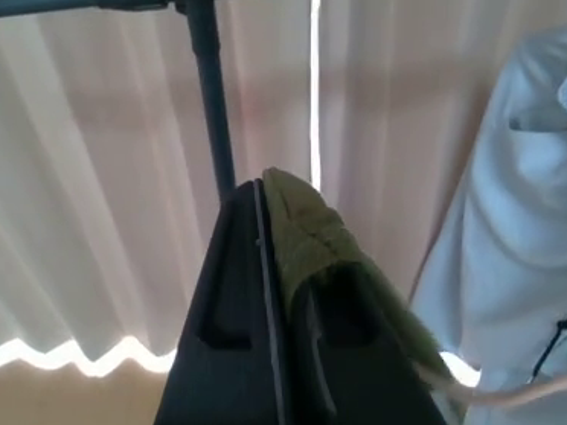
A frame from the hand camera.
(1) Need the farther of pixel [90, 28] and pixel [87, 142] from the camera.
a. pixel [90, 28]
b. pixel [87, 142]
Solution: b
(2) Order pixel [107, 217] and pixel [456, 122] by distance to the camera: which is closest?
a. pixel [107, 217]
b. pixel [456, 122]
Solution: b
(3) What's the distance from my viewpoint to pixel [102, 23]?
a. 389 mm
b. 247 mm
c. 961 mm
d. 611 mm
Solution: d
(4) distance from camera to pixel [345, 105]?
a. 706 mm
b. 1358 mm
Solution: a
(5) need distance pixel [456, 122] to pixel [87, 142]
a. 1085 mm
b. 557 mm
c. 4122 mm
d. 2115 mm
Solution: b
